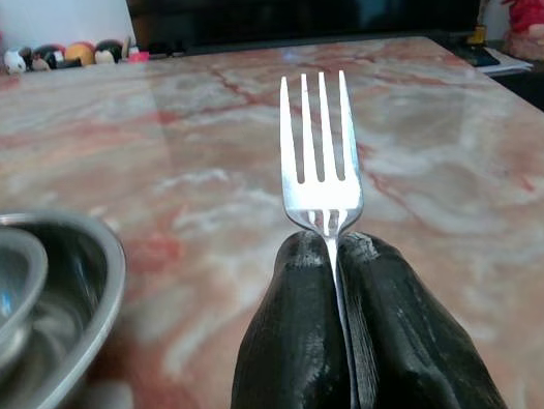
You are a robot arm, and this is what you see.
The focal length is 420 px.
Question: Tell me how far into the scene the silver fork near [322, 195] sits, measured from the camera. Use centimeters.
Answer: 12.1

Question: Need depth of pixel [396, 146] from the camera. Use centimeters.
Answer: 36.4

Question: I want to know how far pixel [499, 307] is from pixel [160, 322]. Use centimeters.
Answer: 16.9

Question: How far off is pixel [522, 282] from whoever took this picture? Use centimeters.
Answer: 20.9

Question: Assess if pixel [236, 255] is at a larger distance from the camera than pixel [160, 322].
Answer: Yes.

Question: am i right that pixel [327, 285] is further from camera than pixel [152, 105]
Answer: No.

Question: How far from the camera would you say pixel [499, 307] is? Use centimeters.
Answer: 19.7

